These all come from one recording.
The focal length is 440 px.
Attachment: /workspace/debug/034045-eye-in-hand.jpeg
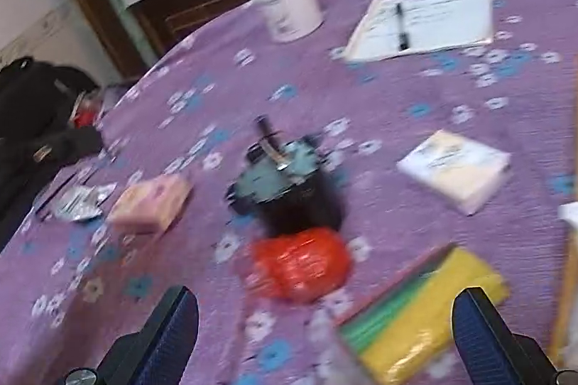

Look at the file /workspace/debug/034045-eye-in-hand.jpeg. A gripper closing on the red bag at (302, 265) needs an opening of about 57mm.
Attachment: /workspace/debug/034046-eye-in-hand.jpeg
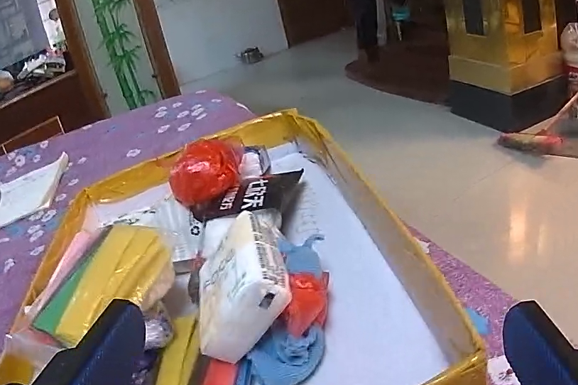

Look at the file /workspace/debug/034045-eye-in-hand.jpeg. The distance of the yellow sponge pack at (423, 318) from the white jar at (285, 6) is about 505mm.
